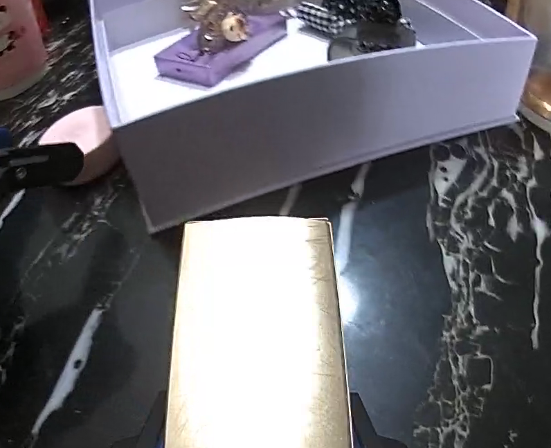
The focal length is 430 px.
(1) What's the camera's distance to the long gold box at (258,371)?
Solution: 9.7 cm
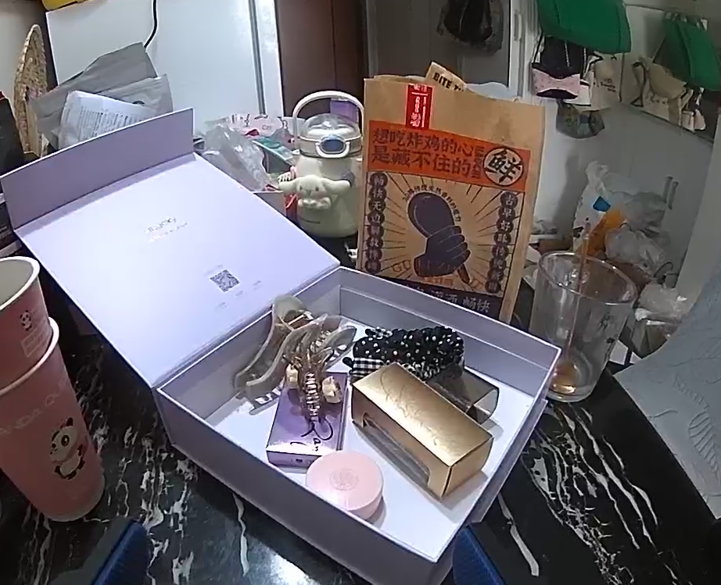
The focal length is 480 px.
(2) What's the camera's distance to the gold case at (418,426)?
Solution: 30.7 cm
